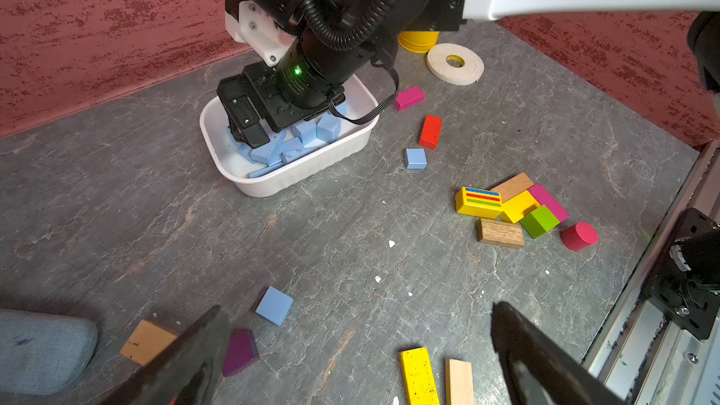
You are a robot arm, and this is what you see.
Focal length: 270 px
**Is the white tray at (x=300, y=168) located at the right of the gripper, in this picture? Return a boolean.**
False

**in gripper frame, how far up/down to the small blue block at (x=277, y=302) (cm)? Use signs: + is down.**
18.0

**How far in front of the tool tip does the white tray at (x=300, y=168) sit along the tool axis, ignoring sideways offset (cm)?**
26.0

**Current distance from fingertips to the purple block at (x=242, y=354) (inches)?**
9.5

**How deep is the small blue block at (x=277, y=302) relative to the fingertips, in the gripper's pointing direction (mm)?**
144

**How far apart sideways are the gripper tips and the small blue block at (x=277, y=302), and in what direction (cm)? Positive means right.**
-9.4

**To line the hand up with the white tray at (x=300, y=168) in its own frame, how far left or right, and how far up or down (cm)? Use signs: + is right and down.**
-8.0, 8.0

